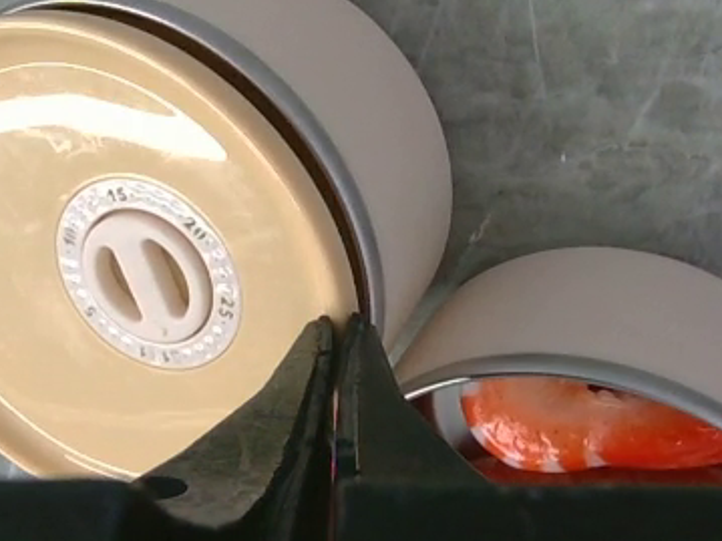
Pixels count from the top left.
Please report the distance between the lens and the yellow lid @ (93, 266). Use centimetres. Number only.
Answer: 16.6
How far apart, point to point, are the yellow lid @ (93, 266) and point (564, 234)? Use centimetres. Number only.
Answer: 11.4
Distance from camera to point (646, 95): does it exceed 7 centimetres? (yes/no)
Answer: yes
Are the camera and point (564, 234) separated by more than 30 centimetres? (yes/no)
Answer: no
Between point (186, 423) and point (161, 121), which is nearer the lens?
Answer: point (161, 121)
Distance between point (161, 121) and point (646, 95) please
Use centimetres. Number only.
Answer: 10.9
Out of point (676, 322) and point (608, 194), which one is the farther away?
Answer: point (608, 194)
